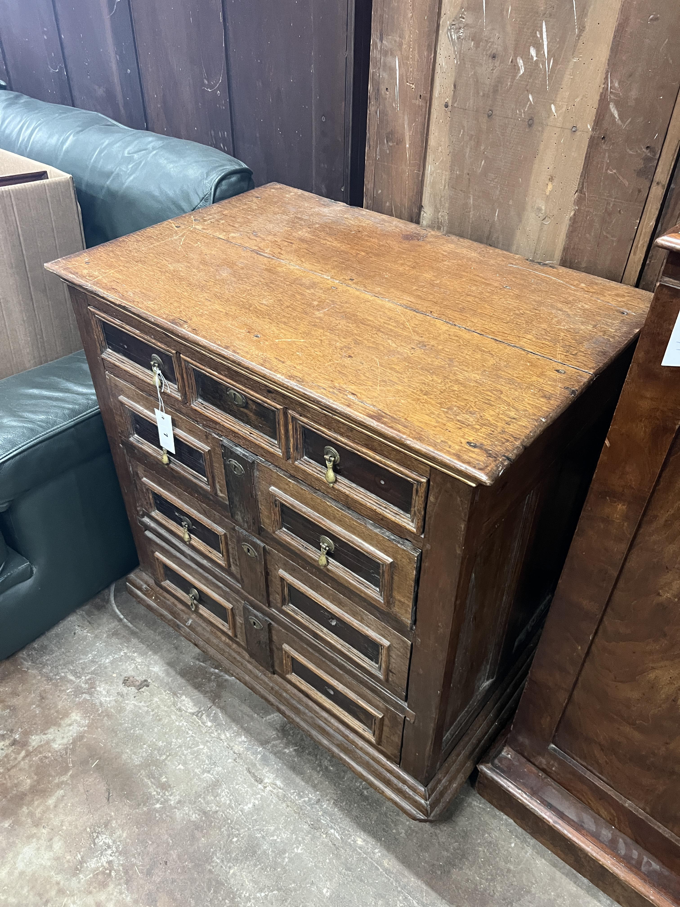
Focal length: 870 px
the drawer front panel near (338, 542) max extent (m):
0.34
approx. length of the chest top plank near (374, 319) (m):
0.99
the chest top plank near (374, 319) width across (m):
0.36
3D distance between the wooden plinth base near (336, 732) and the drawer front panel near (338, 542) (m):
0.58
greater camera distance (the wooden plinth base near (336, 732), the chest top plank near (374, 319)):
wooden plinth base
